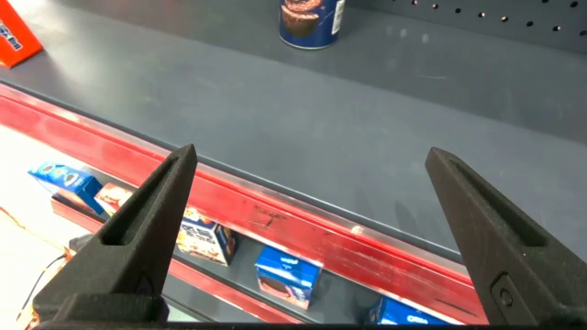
- please estimate depth for the spot at (x=367, y=72)
1: 0.598m
2: 0.317m
- 2: 0.317m
- depth from camera for the spot at (x=304, y=184)
1: 0.464m
2: 0.235m
3: 0.060m
4: 0.119m
- 2: 0.235m
- Assess if the spot at (x=525, y=311) is at a larger distance from the camera than the spot at (x=100, y=117).
1: No
2: Yes
- 1: No
- How far apart are the spot at (x=367, y=72) and the spot at (x=304, y=184) in real space, point to point?
1: 0.748m
2: 0.071m
3: 0.342m
4: 0.156m
- 4: 0.156m
- Let me know how far beyond the spot at (x=426, y=236) the spot at (x=138, y=84) sits along the viewing direction.
1: 0.083m
2: 0.040m
- 1: 0.083m
- Can you tell how far the spot at (x=482, y=196) is from the camera?
1: 0.095m
2: 0.166m
- 1: 0.095m
- I need the actual distance from the spot at (x=100, y=117) to the spot at (x=138, y=84), not the on-screen one.
1: 0.049m
2: 0.099m
3: 0.070m
4: 0.035m
- 1: 0.049m
